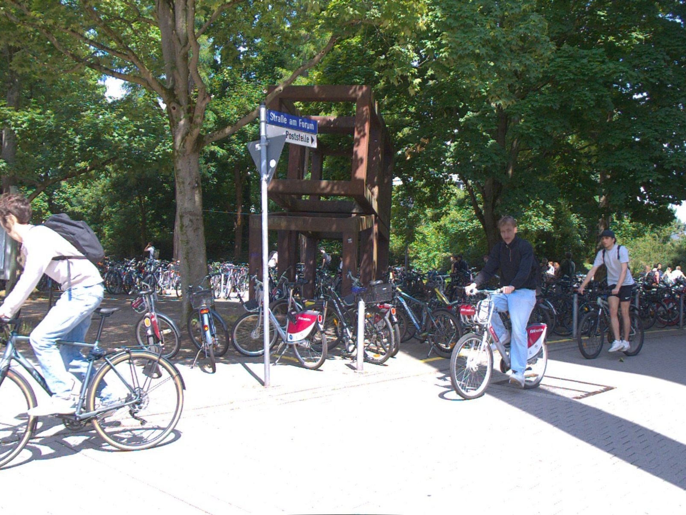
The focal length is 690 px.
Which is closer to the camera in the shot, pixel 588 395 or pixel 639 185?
pixel 588 395

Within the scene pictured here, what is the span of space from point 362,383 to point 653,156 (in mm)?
9264

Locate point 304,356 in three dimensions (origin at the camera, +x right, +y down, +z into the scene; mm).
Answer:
(-485, 1177, 8603)

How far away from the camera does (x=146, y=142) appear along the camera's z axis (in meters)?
17.6

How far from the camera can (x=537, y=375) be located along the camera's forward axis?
833cm

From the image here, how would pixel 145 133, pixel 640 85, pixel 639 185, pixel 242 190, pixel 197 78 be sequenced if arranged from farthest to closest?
pixel 242 190
pixel 145 133
pixel 639 185
pixel 640 85
pixel 197 78

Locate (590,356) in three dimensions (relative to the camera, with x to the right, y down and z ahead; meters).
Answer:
(3.80, 1.45, 10.65)

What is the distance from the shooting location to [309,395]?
725 cm

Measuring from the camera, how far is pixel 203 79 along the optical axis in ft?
31.6

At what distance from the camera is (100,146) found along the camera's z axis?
55.6 ft

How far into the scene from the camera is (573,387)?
8053 mm

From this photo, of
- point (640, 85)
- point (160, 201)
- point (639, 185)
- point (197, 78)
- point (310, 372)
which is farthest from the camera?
point (160, 201)

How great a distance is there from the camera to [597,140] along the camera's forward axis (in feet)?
45.8

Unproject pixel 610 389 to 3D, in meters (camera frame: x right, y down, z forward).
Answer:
(3.08, 1.45, 7.99)

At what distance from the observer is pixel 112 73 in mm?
10364

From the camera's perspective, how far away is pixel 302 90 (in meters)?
14.6

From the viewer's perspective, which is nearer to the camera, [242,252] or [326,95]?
[326,95]

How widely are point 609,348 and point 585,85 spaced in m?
4.65

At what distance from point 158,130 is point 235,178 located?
79.4 feet

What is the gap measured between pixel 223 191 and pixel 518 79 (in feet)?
117

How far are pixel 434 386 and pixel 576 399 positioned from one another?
4.92ft

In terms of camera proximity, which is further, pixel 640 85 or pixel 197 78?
pixel 640 85

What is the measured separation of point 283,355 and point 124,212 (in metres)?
39.1
